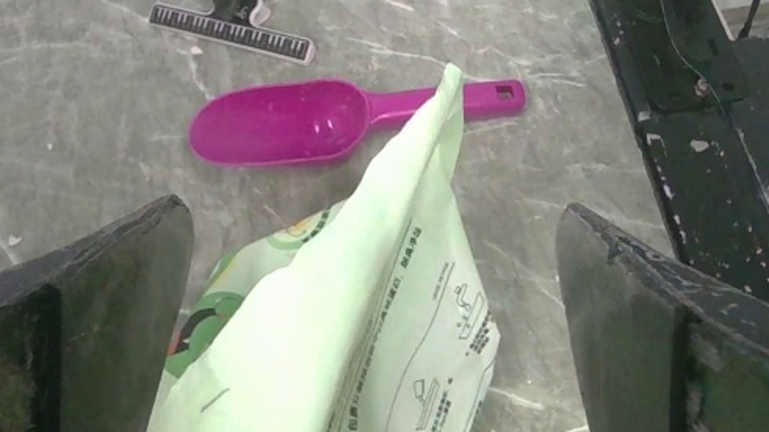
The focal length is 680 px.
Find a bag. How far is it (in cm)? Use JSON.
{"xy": [329, 370], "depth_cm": 23.8}
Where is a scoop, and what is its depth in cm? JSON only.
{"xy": [274, 124], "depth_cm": 46.8}
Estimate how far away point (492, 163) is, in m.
0.477
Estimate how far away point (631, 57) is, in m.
0.502
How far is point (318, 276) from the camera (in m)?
0.251
